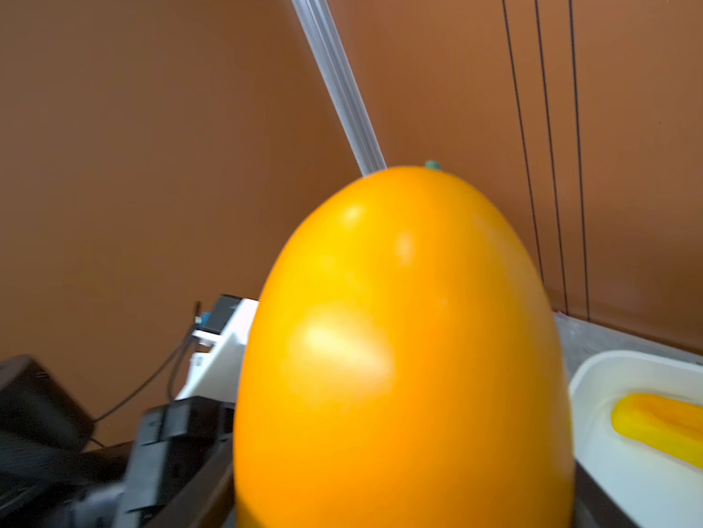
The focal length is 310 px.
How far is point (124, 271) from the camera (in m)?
0.45
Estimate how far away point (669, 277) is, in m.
0.43
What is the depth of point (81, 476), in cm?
19.1
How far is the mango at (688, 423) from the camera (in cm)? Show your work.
Physical size ≈ 6.0 cm
Edges: (676, 457), (696, 405)
Size in pixels = √((696 − 676)² + (457 − 405)²) = 56 px
Depth = focal length × physical size / size in pixels = 310 × 6.0 / 56 = 33.2 cm
